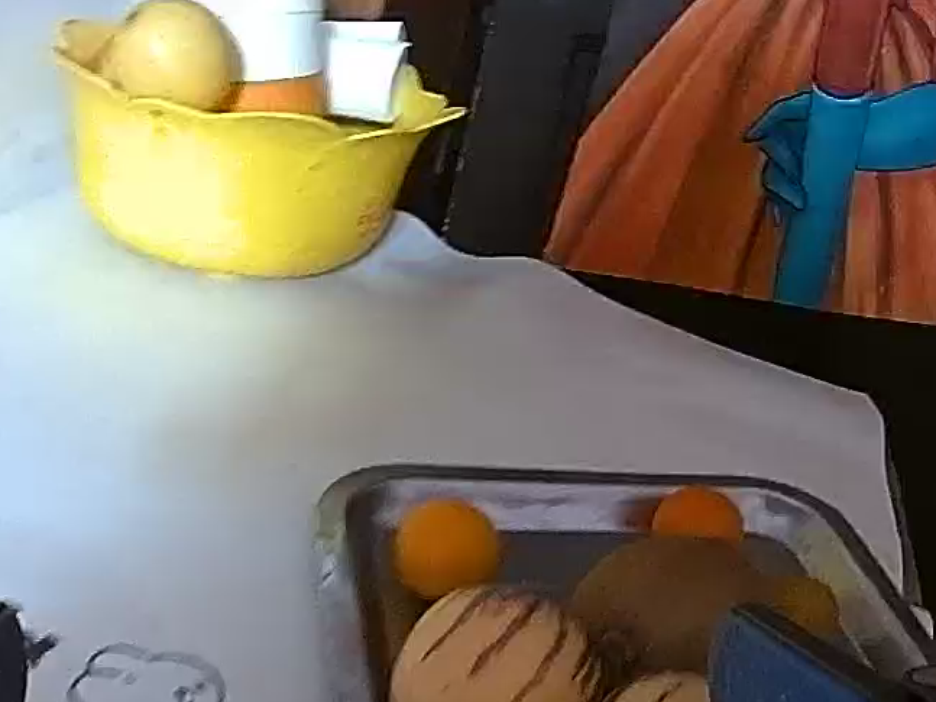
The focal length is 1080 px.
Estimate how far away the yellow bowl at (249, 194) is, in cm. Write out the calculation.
Physical span ≈ 16.5 cm
Edges: (74, 136), (401, 183)
Span in the image = √((401 − 74)² + (183 − 136)²) = 330 px
Depth = focal length × physical span ÷ span in the image = 1080 × 16.5 ÷ 330 = 54.0 cm
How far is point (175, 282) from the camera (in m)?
0.530
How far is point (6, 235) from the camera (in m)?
0.538
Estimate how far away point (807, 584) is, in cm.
33.1
